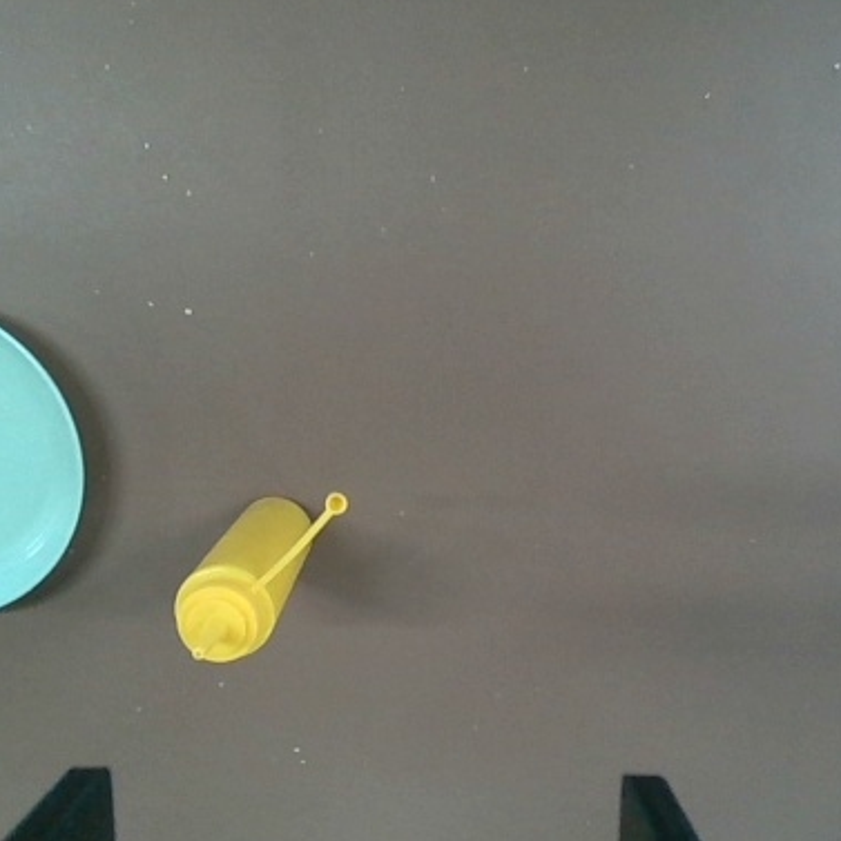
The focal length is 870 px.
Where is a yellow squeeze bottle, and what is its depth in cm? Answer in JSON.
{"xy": [230, 603], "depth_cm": 39.5}
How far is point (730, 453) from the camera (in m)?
0.526
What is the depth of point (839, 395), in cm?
51.7
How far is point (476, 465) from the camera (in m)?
0.531
